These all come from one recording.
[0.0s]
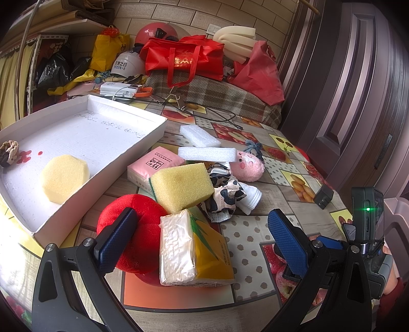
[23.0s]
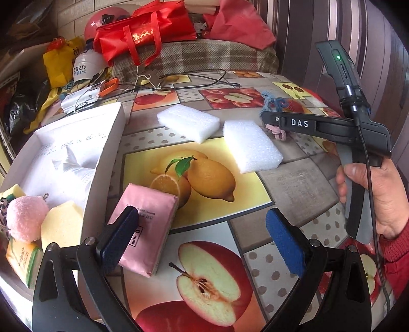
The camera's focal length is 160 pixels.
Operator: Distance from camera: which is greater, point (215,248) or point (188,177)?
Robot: point (188,177)
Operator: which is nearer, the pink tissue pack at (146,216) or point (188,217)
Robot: pink tissue pack at (146,216)
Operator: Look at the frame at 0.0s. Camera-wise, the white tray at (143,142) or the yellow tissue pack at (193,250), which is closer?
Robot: yellow tissue pack
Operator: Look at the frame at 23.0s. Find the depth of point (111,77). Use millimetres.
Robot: 485
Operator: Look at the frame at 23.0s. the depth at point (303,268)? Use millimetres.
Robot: 52
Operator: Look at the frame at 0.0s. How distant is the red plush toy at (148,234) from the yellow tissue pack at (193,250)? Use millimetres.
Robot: 39
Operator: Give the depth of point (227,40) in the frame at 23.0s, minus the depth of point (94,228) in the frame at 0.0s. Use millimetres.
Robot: 373
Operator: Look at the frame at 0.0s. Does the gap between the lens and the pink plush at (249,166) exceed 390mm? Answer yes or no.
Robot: No.
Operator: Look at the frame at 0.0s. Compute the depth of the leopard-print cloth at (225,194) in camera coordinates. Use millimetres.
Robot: 165
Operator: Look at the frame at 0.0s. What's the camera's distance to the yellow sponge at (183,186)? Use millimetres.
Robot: 146
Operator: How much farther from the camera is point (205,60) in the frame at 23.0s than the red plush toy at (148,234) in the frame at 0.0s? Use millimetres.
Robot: 431
